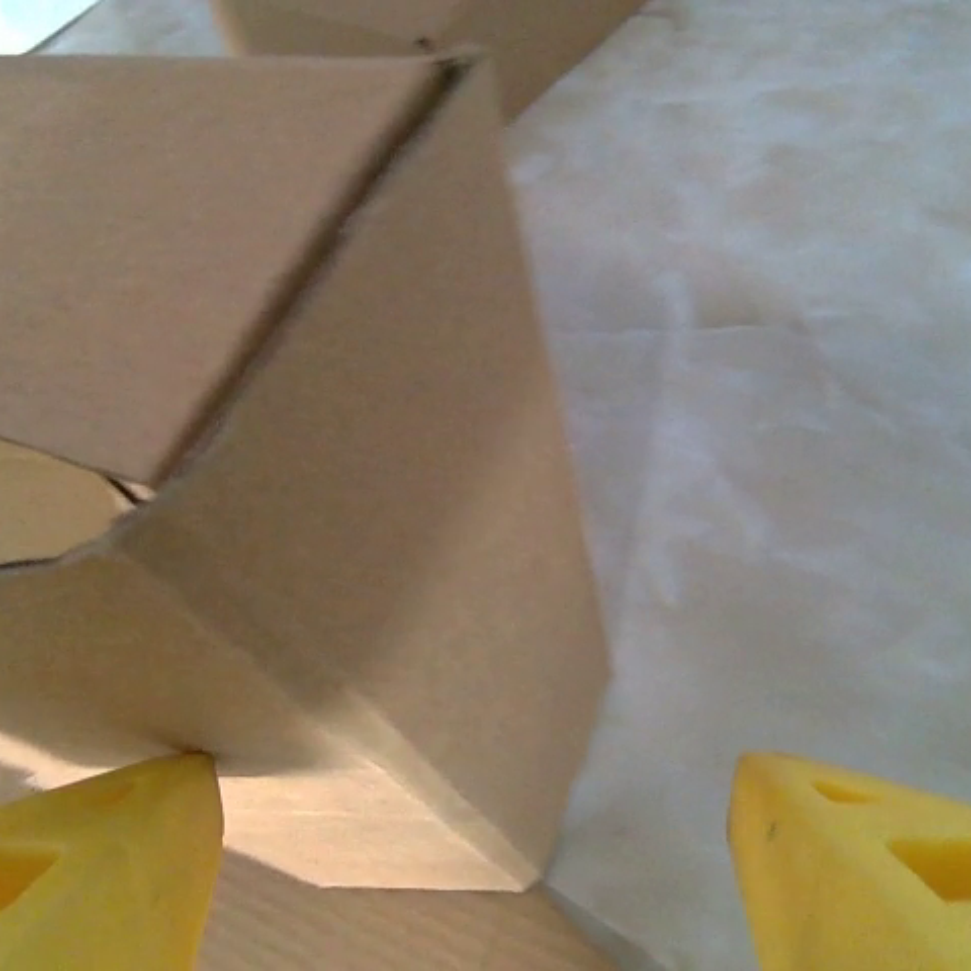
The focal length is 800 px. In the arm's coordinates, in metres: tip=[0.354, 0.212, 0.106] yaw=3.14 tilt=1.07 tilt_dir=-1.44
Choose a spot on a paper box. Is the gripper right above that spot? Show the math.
Paper box: pixel (391, 504)
Spot straight below the gripper: (582, 903)
Error right in the image ≈ 0.000 m
Error up in the image ≈ 0.019 m
Image right, in the arm's axes = (cos(yaw), sin(yaw)) = (cos(3.14), sin(3.14)) = (-1.000, 0.002)
Image up, in the arm's axes = (-sin(yaw), cos(yaw)) = (-0.002, -1.000)
Move = error right * image right + error up * image up = 0.000 * (-1.000, 0.002) + 0.019 * (-0.002, -1.000) = (0.000, -0.019) m
New position = tip + move = (0.354, 0.212) + (0.000, -0.019) = (0.354, 0.193) m
Length of the move = sqrt(0.000^2 + (-0.019)^2) = 0.019 m
Lined up (within 0.02 m)? 0.019 < 0.02, so yes
